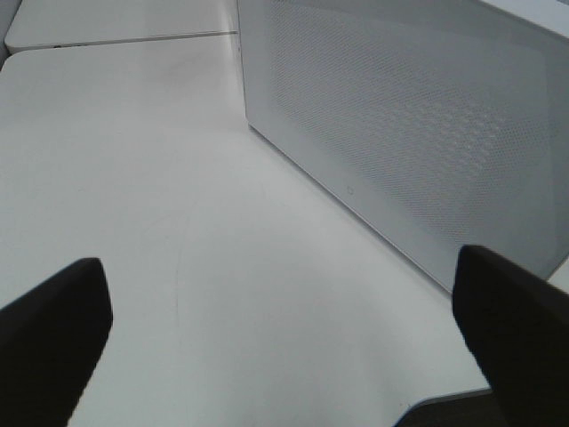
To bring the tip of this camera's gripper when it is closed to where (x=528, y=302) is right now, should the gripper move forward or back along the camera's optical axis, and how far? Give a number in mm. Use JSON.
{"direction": "back", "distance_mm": 30}

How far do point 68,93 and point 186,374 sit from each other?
424 millimetres

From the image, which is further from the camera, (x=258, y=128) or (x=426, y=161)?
(x=258, y=128)

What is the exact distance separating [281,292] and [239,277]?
0.042 meters

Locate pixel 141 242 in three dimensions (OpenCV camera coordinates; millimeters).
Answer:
(-140, 48, 436)

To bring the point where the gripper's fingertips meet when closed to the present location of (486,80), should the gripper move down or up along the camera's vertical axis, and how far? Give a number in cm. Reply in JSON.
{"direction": "up", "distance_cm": 9.9}

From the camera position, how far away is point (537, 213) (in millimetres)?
277

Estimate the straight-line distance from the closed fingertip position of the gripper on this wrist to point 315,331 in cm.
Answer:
26.9

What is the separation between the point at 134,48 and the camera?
0.664 metres

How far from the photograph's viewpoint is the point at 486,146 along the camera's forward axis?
283 millimetres

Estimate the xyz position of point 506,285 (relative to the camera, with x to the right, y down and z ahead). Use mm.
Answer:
(49, 20, 98)

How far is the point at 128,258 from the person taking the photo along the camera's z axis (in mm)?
424

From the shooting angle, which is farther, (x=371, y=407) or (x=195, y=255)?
(x=195, y=255)

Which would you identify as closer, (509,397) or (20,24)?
(509,397)

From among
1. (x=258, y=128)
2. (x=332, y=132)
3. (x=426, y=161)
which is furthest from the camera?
(x=258, y=128)

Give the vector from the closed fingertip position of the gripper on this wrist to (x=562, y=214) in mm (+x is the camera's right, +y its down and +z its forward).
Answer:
(167, -19, 144)

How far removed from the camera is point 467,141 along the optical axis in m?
0.293

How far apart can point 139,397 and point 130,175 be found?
0.795 feet

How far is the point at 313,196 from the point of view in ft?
1.548

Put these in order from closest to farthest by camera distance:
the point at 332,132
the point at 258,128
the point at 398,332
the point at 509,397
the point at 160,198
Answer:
the point at 509,397
the point at 398,332
the point at 332,132
the point at 160,198
the point at 258,128

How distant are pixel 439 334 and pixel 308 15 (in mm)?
286

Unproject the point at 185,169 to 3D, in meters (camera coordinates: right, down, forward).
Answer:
(-0.111, -0.028, 0.500)

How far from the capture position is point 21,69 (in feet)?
2.071

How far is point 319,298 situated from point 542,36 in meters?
0.262

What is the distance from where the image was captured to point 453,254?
360mm

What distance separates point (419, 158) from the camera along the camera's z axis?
337 millimetres

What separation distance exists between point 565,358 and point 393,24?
0.850ft
